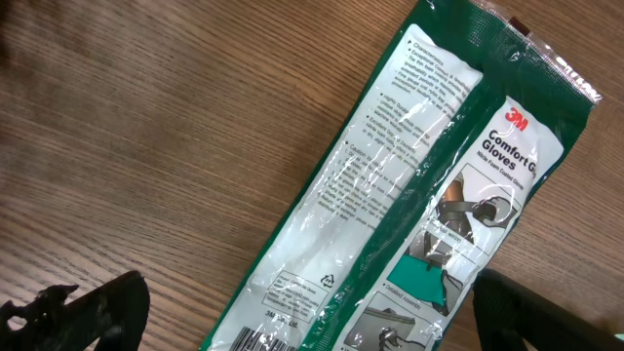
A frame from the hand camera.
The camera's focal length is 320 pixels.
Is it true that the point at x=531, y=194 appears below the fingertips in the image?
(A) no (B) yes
(A)
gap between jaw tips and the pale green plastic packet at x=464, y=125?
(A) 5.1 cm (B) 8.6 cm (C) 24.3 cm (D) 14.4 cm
(D)
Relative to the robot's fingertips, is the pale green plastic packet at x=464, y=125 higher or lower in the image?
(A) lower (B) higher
(B)
